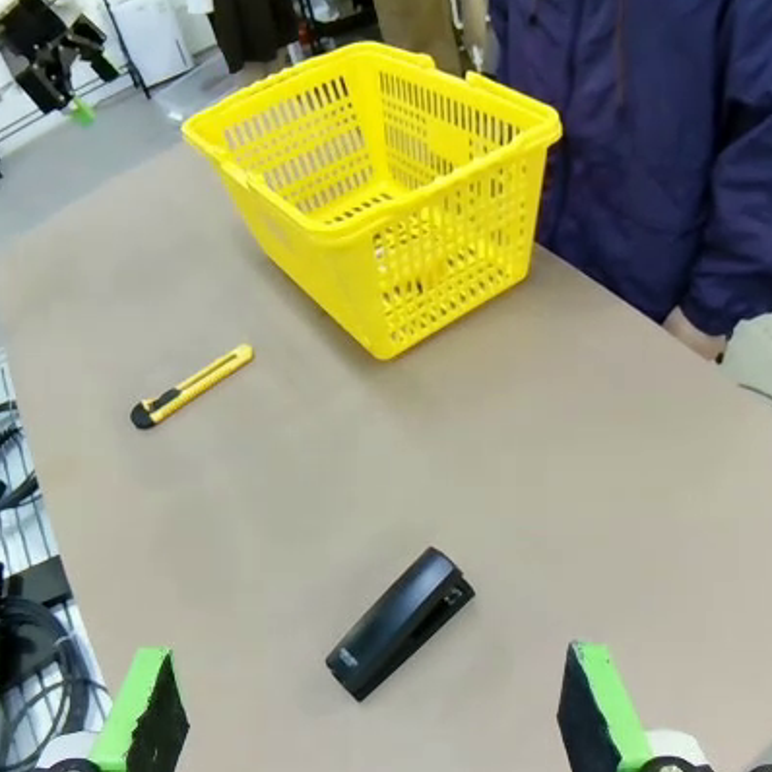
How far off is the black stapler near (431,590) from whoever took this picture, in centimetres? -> 47.3 cm or so.
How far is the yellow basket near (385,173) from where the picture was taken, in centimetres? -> The depth is 85.3 cm.
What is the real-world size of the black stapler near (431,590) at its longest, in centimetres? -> Somewhere around 11.3 cm.
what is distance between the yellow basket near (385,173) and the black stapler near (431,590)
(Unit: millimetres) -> Close to 584 mm.
